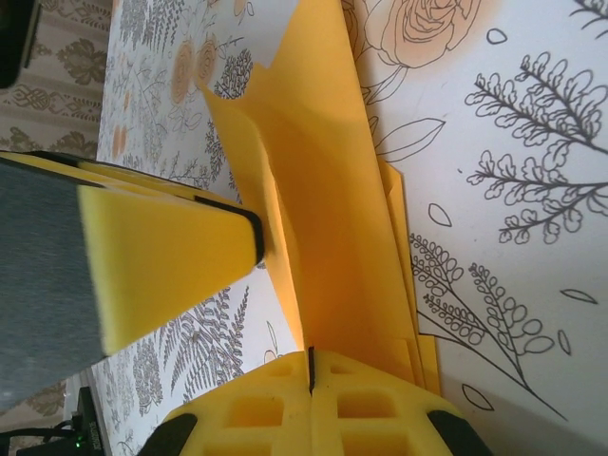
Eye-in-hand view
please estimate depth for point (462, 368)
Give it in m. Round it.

about 0.07 m

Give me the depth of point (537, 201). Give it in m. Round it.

about 0.06 m

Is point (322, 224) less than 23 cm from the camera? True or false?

true

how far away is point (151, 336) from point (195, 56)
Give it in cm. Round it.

about 18 cm

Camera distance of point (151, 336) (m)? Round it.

about 0.25 m

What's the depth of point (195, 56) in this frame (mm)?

about 214 mm

